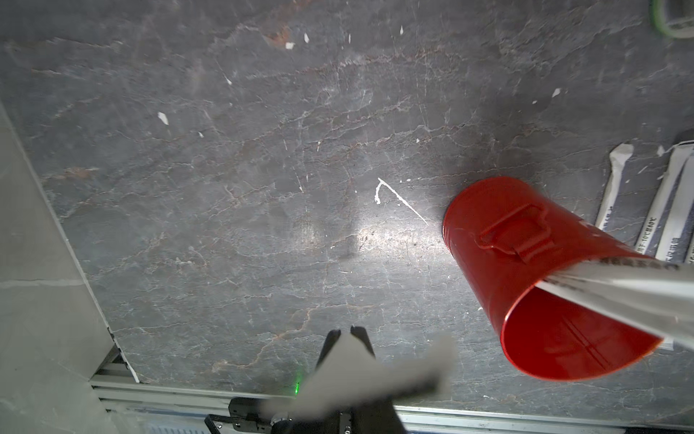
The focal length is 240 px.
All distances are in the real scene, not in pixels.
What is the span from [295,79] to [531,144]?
21.0cm

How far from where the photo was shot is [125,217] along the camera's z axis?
0.261m

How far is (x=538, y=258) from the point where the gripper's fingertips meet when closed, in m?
0.117

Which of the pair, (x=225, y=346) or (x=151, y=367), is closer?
(x=225, y=346)

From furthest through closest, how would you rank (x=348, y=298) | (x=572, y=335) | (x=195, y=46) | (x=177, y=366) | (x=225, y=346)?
(x=177, y=366) > (x=225, y=346) > (x=348, y=298) > (x=195, y=46) > (x=572, y=335)

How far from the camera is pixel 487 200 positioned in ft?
0.645

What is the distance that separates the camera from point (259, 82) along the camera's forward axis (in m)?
0.204

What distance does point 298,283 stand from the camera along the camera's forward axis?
28.4cm

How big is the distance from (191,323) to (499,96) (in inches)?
16.39

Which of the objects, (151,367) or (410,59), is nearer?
(410,59)

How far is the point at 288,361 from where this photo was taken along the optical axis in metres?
0.340

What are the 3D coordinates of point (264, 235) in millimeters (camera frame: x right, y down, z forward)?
(-88, 28, 261)

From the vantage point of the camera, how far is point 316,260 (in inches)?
10.65

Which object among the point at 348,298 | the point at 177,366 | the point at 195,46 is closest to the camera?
the point at 195,46

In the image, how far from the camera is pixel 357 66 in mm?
195

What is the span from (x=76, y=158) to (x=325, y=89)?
0.833 feet

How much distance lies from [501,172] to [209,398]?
1.634 feet

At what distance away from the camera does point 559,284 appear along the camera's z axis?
0.129m

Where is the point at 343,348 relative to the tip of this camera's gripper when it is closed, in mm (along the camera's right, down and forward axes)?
(-1, -5, -11)

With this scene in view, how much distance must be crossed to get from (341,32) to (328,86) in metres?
0.038

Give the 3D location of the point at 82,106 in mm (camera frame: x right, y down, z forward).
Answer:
(-237, -85, 218)

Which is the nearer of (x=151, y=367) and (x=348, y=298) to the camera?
(x=348, y=298)

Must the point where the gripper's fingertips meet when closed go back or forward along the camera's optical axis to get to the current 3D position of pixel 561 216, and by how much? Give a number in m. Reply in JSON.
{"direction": "forward", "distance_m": 0.060}

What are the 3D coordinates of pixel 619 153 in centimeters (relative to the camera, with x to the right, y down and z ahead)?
(23.8, -4.4, 21.1)

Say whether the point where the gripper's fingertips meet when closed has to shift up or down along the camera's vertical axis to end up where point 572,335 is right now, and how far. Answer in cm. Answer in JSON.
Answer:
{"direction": "down", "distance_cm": 3.4}

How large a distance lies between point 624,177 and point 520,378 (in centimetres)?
27.1

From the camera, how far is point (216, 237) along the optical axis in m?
0.265
